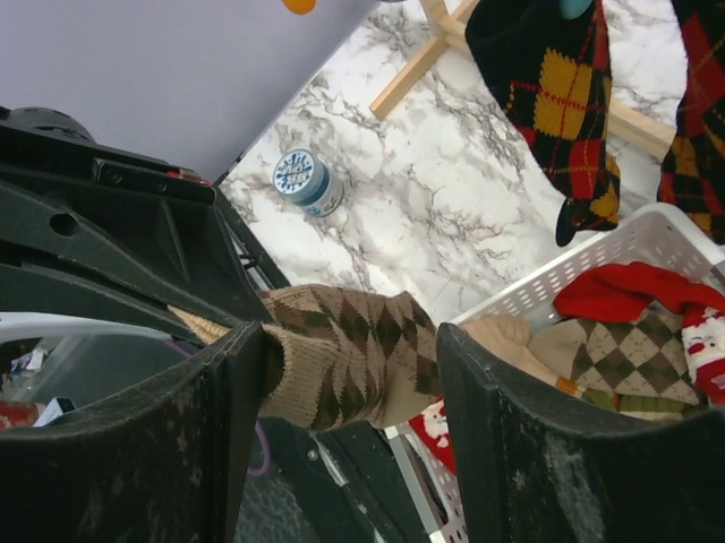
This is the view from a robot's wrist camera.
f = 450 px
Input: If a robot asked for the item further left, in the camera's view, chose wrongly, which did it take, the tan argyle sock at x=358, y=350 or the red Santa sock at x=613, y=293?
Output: The red Santa sock.
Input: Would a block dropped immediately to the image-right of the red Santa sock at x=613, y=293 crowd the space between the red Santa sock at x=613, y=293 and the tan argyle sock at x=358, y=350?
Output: No.
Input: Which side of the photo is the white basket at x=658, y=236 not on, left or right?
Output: Left.
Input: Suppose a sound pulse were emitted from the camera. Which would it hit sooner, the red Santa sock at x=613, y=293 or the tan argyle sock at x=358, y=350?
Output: The tan argyle sock.
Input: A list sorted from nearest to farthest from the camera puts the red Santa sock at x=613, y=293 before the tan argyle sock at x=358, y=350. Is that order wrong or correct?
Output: Wrong.
